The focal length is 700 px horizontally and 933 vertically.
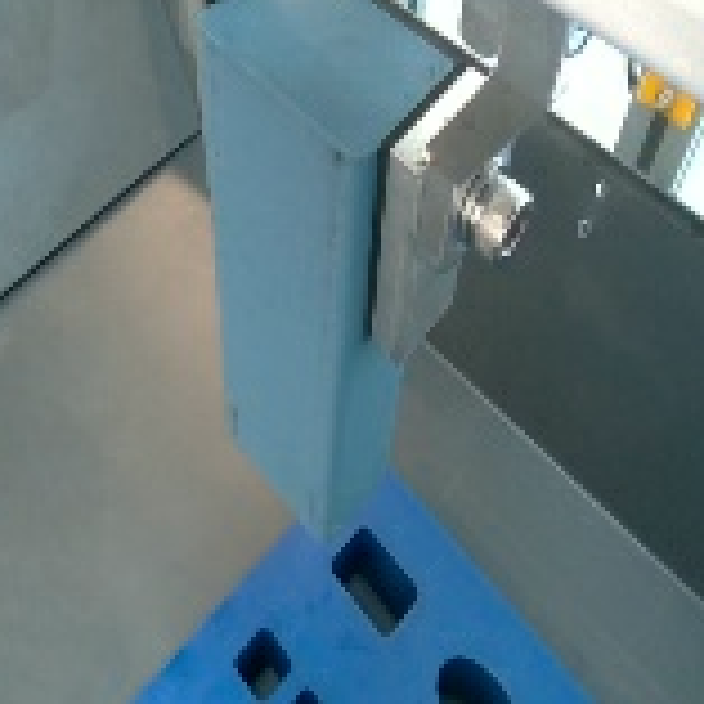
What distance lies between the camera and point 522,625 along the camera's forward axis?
371mm

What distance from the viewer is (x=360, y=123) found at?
4.28 inches

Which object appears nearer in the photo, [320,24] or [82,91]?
[320,24]

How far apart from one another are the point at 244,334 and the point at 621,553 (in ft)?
1.189

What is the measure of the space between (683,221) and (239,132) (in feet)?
0.988

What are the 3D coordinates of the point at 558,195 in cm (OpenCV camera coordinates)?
(11.2, -6.4, 39.9)

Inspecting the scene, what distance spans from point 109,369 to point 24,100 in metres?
0.174

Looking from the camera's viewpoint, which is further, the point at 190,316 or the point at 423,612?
the point at 190,316

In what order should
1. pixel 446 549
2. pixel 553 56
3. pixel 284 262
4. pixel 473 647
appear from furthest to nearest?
pixel 446 549
pixel 473 647
pixel 284 262
pixel 553 56

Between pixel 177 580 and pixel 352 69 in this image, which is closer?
pixel 352 69

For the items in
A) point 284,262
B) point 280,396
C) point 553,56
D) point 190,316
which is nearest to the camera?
point 553,56

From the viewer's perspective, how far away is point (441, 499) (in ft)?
1.498

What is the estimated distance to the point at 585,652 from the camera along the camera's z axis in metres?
0.418

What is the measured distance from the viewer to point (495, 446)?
47.8cm

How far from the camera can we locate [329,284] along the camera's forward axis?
0.408 ft

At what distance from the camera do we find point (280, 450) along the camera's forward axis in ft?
0.558

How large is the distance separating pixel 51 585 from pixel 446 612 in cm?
23.7

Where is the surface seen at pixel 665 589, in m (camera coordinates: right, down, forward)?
(0.190, 0.109, 0.440)

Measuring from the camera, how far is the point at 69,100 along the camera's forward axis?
0.534m

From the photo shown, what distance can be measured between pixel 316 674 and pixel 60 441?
8.70 inches

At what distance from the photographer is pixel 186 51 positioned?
22.88 inches

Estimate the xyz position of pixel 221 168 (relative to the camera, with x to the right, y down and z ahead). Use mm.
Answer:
(-25, -26, 133)
